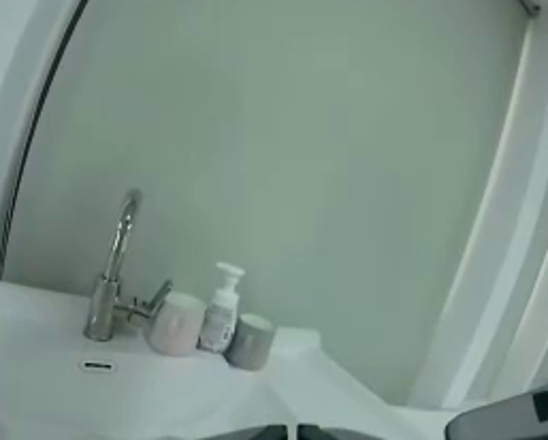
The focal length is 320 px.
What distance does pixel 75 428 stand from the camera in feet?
1.288

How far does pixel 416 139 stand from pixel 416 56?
0.283 metres

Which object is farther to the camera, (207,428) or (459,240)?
(459,240)

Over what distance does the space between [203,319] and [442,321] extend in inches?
46.60

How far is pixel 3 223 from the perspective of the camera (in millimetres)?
560

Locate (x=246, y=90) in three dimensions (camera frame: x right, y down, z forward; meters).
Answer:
(-0.067, -0.311, 0.763)

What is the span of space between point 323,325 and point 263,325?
0.431m

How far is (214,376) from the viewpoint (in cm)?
53.0

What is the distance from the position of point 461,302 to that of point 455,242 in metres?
0.270

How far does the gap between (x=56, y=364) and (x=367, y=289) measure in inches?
35.81

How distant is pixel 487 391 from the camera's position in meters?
1.719

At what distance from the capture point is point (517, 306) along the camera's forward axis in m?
1.669

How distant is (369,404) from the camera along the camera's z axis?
1.783 feet

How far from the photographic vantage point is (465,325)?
120.4 cm

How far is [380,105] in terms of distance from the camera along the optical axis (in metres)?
0.954

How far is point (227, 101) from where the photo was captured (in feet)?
2.443

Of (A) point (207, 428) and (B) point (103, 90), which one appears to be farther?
(B) point (103, 90)

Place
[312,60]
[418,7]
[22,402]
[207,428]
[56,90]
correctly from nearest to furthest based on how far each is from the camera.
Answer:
[22,402]
[207,428]
[56,90]
[312,60]
[418,7]

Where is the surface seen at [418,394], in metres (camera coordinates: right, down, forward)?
(0.665, 0.778, 1.246)

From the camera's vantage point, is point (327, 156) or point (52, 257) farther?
point (327, 156)

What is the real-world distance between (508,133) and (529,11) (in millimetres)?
745

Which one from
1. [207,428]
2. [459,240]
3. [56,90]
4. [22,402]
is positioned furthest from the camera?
[459,240]

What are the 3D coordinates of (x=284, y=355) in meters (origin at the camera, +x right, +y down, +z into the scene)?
(0.023, 0.307, 0.686)
